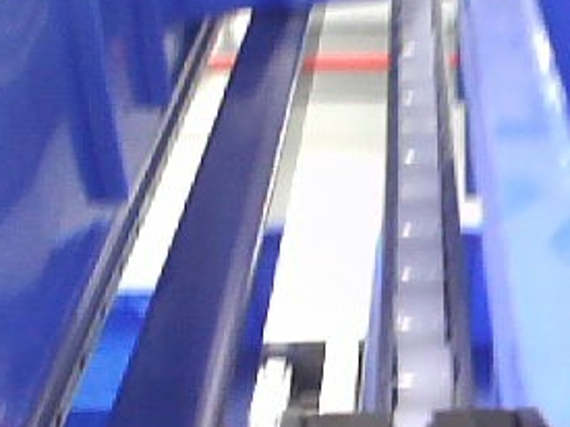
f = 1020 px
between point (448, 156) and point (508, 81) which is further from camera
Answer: Point (448, 156).
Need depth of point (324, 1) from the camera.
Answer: About 64.5 centimetres.
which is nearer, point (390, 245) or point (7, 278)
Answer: Point (7, 278).
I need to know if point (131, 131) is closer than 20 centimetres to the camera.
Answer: No.
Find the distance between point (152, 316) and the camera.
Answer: About 41.2 centimetres.
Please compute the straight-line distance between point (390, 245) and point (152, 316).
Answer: About 10.1 centimetres.
